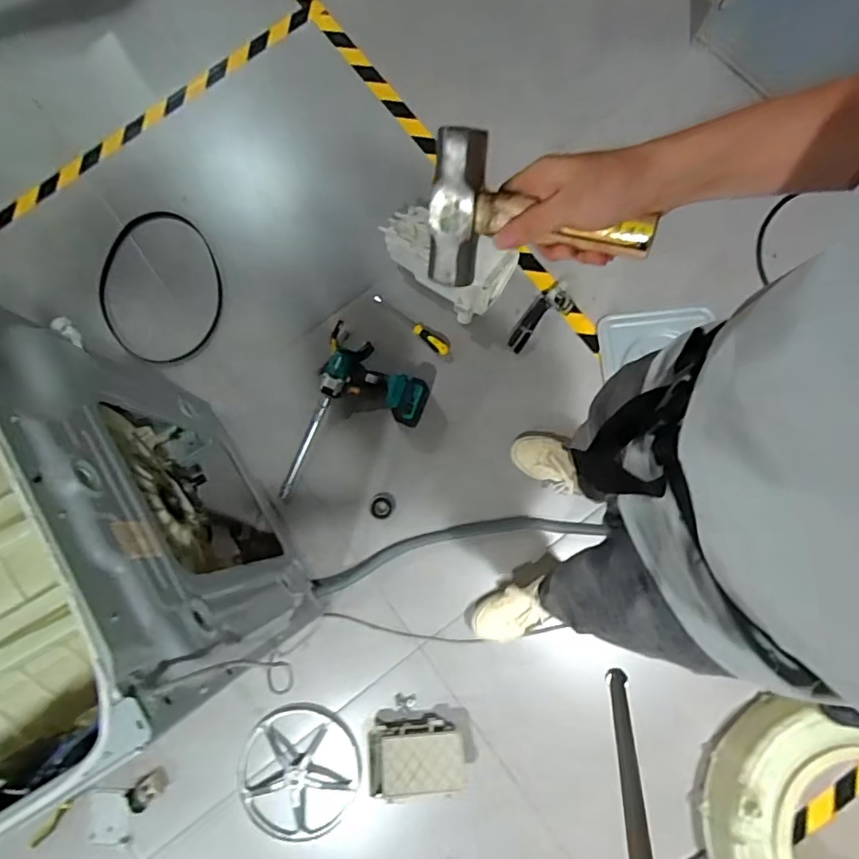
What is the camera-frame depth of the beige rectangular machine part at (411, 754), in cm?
120.9
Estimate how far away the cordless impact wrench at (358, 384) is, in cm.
132.8
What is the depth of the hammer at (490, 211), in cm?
41.7
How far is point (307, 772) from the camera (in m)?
1.214
